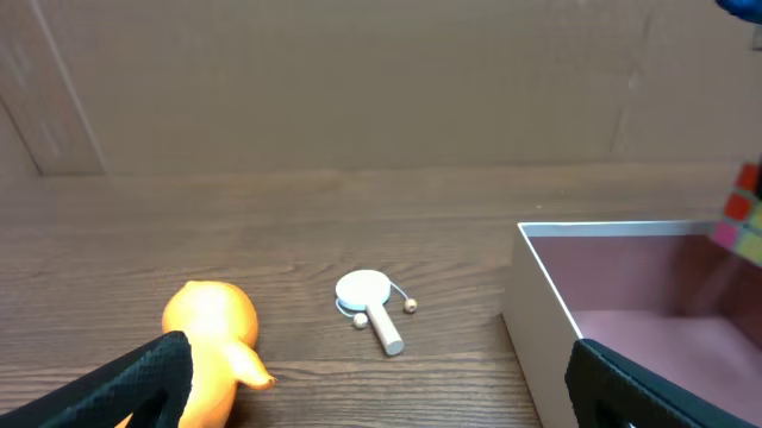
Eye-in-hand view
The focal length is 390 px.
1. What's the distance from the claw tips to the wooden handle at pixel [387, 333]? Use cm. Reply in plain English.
From the end effector fingertips to the wooden handle at pixel [387, 333] it is 21.2 centimetres.
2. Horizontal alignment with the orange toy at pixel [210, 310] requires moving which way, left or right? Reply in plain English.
In the photo, the orange toy at pixel [210, 310] is found to the left of the gripper.
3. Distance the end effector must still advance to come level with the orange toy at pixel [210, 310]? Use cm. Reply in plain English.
Looking down the gripper's axis, the fingertips are behind the orange toy at pixel [210, 310] by 13.7 centimetres.
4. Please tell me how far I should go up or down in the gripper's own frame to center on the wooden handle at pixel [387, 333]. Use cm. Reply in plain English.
The gripper's vertical error to the wooden handle at pixel [387, 333], expressed in its own frame, is 14.1 centimetres down.
